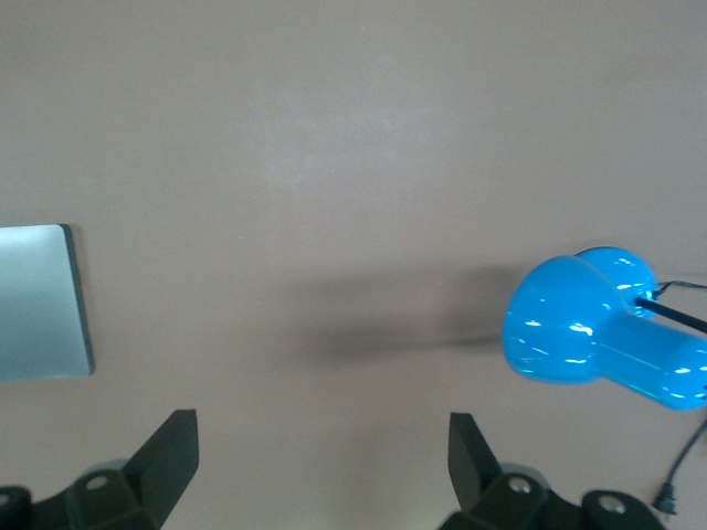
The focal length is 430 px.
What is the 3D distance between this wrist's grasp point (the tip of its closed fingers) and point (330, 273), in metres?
0.406

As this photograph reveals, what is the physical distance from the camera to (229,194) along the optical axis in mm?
551

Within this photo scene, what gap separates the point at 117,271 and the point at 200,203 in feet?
0.485

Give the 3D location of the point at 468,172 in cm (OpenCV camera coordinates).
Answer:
(14.3, -11.9, 54.2)

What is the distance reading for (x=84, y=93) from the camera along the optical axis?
534 millimetres

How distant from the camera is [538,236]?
1.818ft

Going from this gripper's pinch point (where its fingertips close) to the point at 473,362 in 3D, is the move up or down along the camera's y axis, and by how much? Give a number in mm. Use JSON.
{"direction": "down", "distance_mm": 72}

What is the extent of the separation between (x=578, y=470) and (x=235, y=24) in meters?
0.756

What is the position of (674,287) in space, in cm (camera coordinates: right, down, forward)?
(42.2, 2.8, 56.1)

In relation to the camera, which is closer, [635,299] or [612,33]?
[612,33]

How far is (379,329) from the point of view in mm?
578

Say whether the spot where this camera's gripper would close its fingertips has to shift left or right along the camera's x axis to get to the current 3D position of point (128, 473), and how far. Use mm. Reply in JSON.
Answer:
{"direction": "left", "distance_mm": 51}

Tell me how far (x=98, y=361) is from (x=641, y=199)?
2.491 feet

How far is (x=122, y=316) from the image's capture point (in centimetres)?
58.0

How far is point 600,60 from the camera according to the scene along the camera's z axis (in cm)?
51.7

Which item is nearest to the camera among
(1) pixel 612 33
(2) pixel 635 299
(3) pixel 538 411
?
(1) pixel 612 33

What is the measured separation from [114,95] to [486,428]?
0.664 metres

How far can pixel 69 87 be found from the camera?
1.749 ft

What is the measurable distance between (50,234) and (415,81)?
51.0 cm

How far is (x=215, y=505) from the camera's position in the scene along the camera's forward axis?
62.6 cm

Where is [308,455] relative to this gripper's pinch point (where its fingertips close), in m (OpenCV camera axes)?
(-0.057, 0.211, 0.447)

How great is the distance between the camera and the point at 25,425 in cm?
61.0

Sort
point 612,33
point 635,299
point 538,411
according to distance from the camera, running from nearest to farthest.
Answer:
point 612,33, point 635,299, point 538,411

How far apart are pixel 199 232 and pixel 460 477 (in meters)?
0.501

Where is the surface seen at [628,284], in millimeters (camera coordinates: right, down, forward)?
(354, 23, 553)

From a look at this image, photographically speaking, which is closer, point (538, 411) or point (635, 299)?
point (635, 299)

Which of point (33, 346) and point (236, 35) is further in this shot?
point (33, 346)
